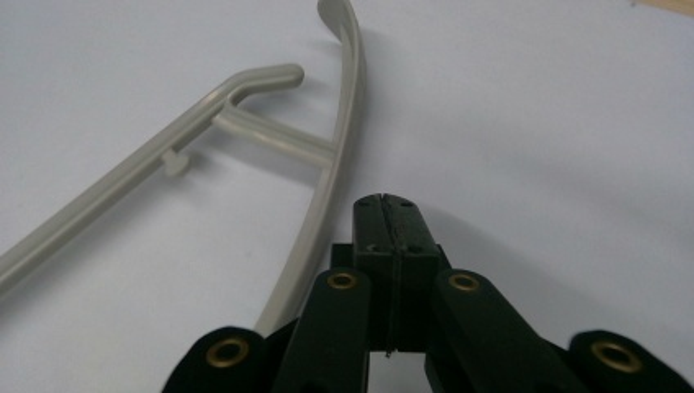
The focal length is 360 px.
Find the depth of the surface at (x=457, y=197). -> 13.9 cm
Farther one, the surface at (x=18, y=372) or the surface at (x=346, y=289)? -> The surface at (x=18, y=372)
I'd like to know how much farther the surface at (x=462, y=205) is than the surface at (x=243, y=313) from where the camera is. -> 2.4 cm
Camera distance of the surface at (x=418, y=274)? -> 7.5 cm
